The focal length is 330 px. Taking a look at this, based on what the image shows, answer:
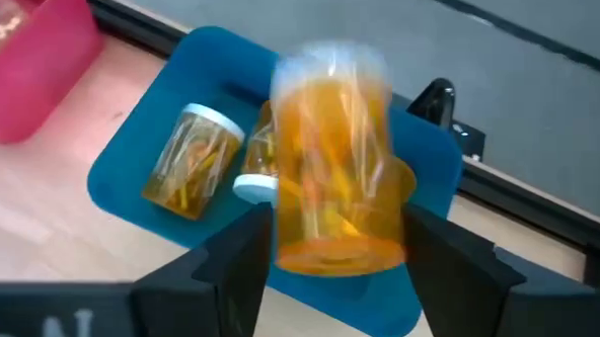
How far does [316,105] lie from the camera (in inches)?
3.91

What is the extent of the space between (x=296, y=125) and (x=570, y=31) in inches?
61.30

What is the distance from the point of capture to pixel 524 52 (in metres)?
1.122

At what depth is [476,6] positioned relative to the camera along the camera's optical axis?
115.9 centimetres

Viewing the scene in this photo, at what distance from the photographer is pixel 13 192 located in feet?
0.712

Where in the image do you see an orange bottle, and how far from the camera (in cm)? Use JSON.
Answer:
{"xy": [335, 164], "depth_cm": 9.4}

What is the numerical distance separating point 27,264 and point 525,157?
1.160 meters

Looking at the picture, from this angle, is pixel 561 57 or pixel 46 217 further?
pixel 561 57

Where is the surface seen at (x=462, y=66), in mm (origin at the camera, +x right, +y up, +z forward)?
(527, 332, 1056)

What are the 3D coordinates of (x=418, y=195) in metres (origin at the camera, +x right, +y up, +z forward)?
(0.079, -0.018, 0.218)

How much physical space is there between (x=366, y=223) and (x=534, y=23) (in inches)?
57.92

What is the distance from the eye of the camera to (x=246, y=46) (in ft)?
0.667

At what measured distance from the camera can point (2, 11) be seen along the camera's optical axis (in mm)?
245

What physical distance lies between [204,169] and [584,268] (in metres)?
0.304

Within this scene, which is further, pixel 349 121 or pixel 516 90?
pixel 516 90

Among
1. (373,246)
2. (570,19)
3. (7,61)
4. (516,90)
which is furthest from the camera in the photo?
(570,19)

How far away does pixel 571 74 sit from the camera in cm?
112.6

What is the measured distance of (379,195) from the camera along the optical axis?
96 millimetres
